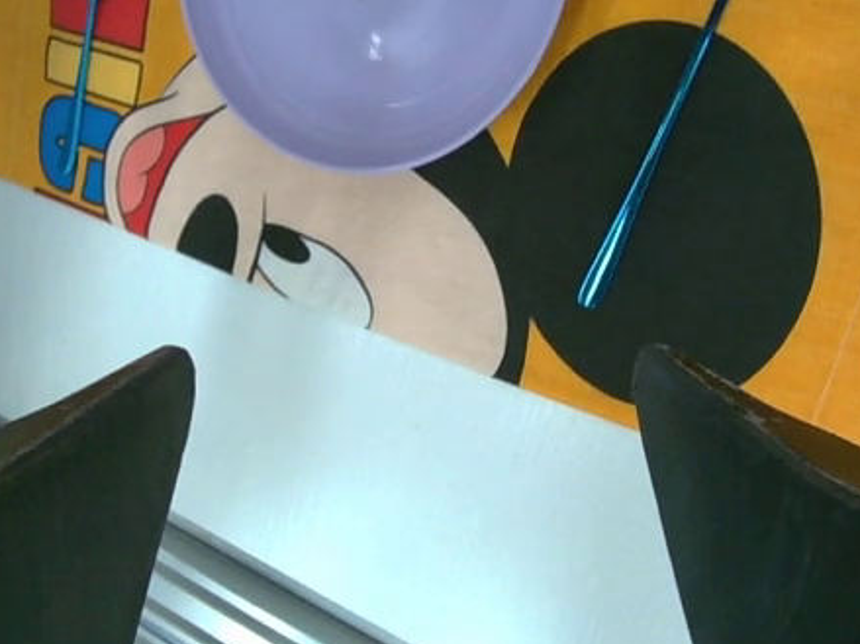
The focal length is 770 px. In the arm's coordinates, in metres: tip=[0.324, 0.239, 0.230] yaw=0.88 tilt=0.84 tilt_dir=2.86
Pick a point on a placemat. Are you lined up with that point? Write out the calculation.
Placemat: pixel (847, 214)
Going straight down, the gripper lands at: (606, 250)
Offset right in the picture ~ 0.094 m
Offset up in the picture ~ 0.020 m
Picture right, in the arm's axes = (cos(yaw), sin(yaw)) = (cos(0.88), sin(0.88)) = (0.637, 0.771)
Picture up, in the arm's axes = (-sin(yaw), cos(yaw)) = (-0.771, 0.637)
Move = offset right * picture right + offset up * picture up = 0.094 * (0.637, 0.771) + 0.020 * (-0.771, 0.637) = (0.044, 0.085) m
Target = tip + move = (0.324, 0.239) + (0.044, 0.085) = (0.368, 0.324) m
Length of the move = sqrt(0.044**2 + 0.085**2) = 0.096 m
Lined up (within 0.02 m)? 0.096 >= 0.02, so no
